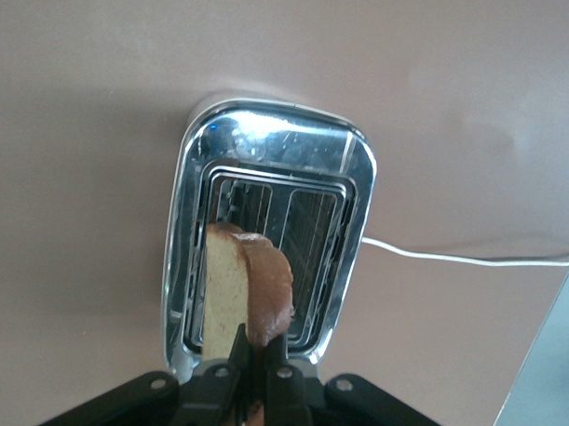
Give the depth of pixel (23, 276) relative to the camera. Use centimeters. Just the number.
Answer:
42.6
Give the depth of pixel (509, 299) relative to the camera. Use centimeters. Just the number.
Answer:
62.0
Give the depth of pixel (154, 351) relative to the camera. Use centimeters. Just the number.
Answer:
49.9
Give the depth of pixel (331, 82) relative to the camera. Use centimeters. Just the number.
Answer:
42.9
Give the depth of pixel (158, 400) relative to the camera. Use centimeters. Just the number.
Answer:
10.4
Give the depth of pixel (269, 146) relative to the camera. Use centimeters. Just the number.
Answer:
25.6
